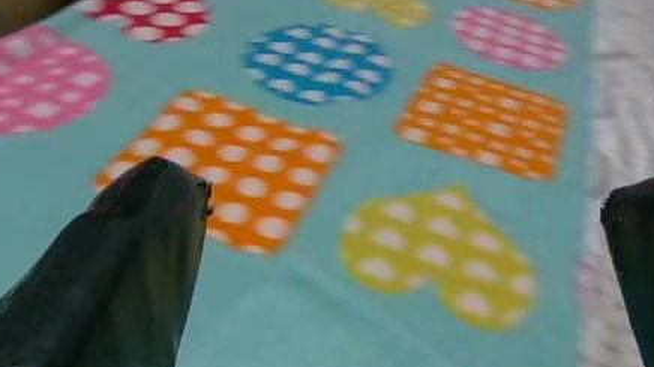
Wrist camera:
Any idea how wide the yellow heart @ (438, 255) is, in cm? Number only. 12.6
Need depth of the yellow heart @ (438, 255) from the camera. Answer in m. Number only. 0.401
